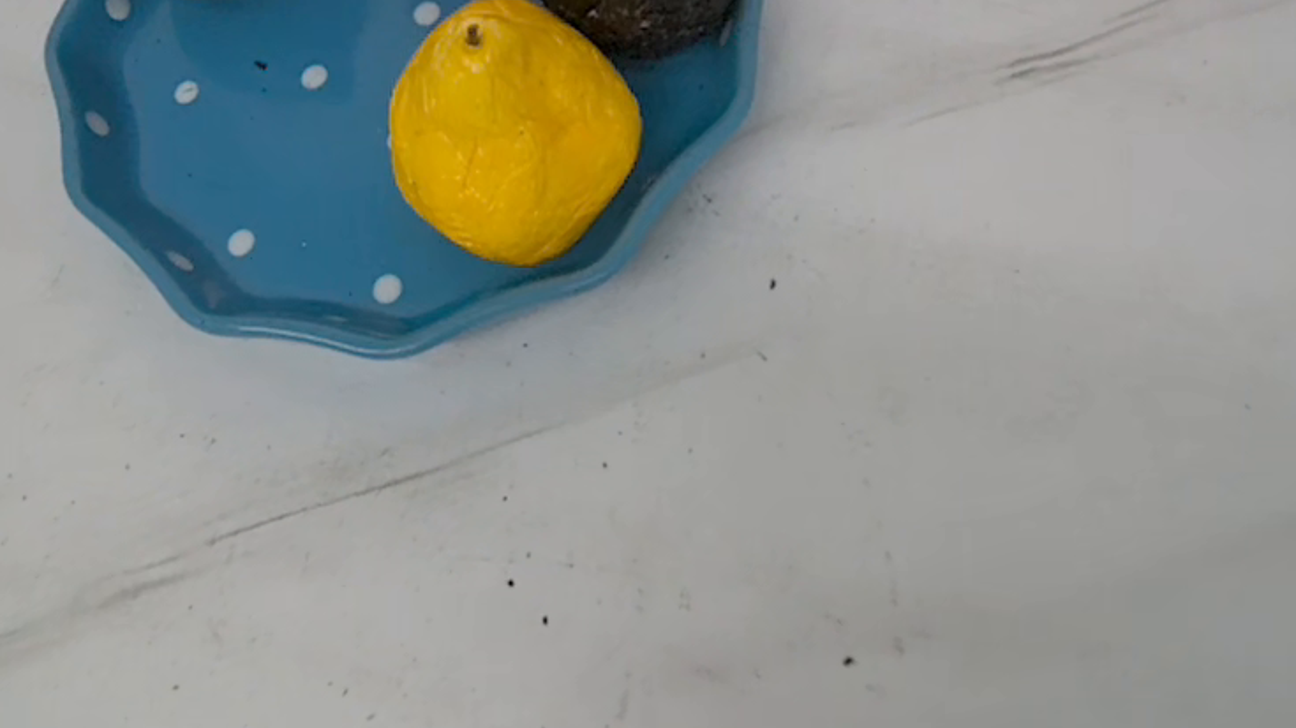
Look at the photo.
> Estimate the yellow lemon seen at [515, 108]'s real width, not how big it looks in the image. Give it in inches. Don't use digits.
Two inches
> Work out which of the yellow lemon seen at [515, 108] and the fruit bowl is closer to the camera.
The yellow lemon
